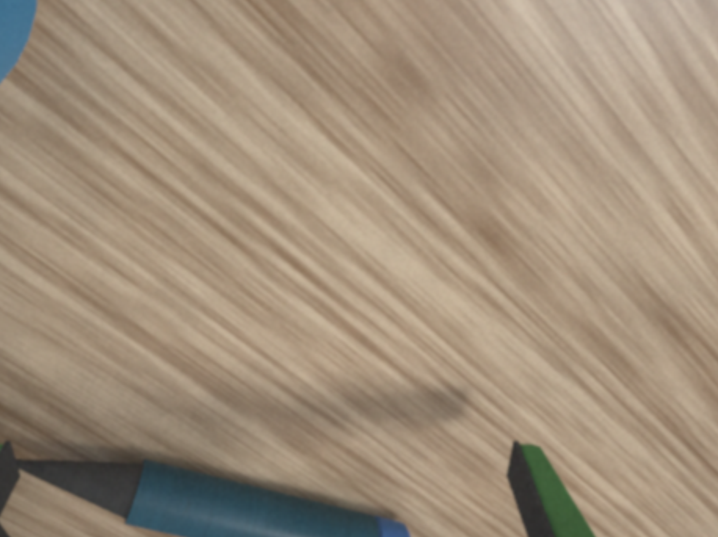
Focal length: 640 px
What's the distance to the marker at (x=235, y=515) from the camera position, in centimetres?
14
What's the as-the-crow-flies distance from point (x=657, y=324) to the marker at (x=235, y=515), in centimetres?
10
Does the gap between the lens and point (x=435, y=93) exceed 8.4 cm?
yes
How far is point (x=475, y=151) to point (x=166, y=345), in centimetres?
7
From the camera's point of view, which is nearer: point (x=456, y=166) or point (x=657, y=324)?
point (x=456, y=166)
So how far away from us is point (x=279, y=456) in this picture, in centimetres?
15
